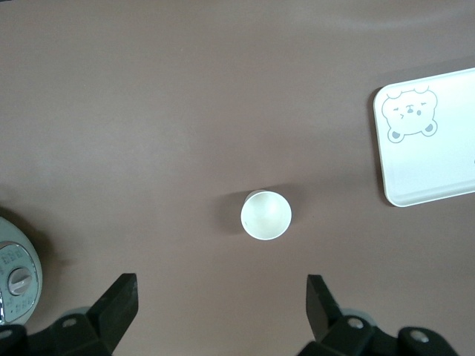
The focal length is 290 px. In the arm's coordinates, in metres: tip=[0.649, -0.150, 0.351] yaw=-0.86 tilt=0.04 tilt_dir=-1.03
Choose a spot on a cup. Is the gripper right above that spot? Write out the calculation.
Cup: at (266, 213)
Going straight down, the gripper lands at: (226, 197)
Gap right in the picture ≈ 0.071 m
Gap up in the picture ≈ -0.031 m
Picture right, in the arm's axes = (cos(yaw), sin(yaw)) = (cos(-0.86), sin(-0.86)) = (0.652, -0.758)
Picture up, in the arm's axes = (-sin(yaw), cos(yaw)) = (0.758, 0.652)
Move = gap right × picture right + gap up × picture up = 0.071 × (0.652, -0.758) + (-0.031) × (0.758, 0.652) = (0.023, -0.074) m
Goal = tip + move = (0.649, -0.150) + (0.023, -0.074) = (0.672, -0.224) m
Distance to move = √(0.023² + (-0.074)²) = 0.077 m
Lined up (within 0.02 m)? 0.077 ≥ 0.02, so no
